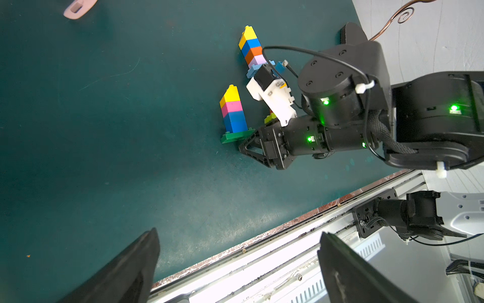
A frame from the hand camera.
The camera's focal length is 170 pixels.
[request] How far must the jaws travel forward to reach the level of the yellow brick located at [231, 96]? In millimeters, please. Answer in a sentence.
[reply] Along the tool axis, the yellow brick located at [231, 96] sits beyond the tool tip by 262 mm.
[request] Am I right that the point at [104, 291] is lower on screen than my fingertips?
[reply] Yes.
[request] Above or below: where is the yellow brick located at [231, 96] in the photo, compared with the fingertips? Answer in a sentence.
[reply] In the photo, the yellow brick located at [231, 96] is above the fingertips.
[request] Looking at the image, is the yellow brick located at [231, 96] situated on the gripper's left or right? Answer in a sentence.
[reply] To line up with the yellow brick located at [231, 96], the gripper must shift left.
